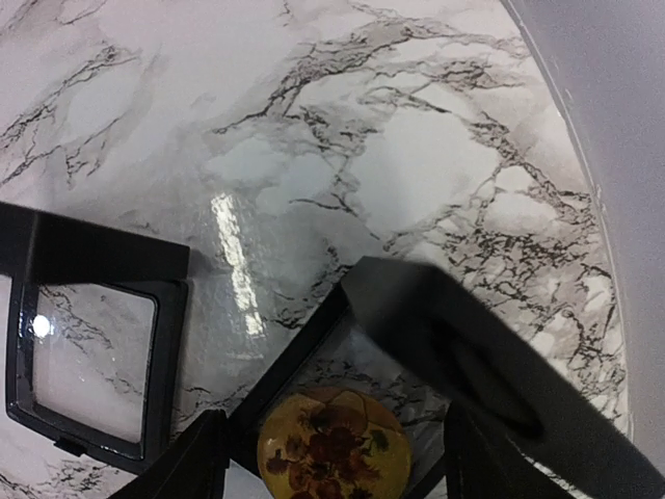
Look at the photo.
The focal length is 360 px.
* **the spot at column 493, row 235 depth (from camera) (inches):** 4.6
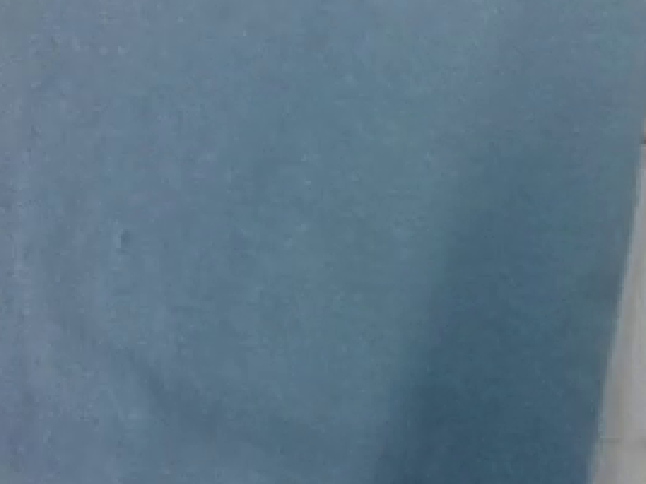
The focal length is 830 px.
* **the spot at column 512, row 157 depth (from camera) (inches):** 5.7
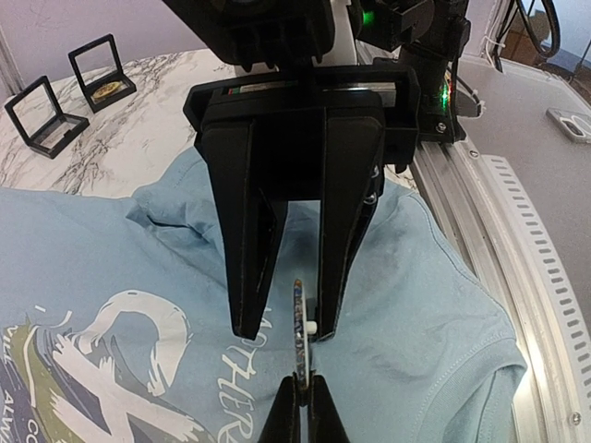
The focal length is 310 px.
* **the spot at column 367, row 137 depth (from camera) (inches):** 4.0
